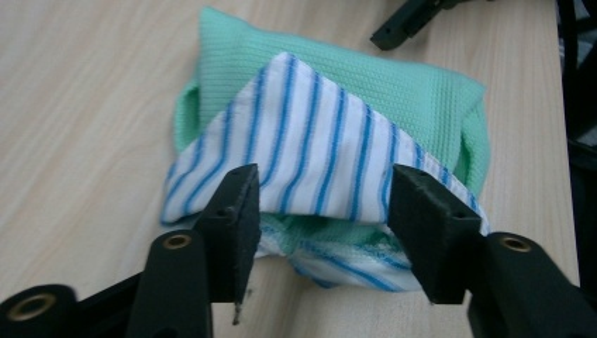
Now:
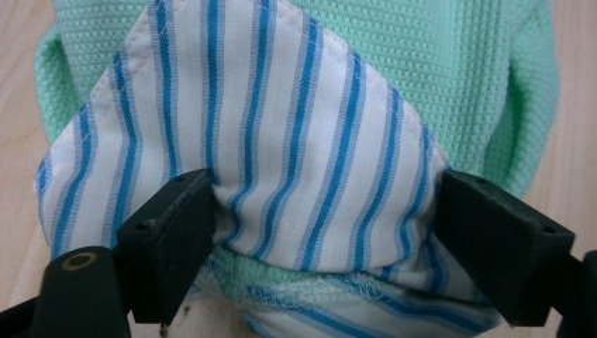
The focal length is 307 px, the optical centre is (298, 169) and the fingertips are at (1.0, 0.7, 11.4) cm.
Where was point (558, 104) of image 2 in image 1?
[490, 162]
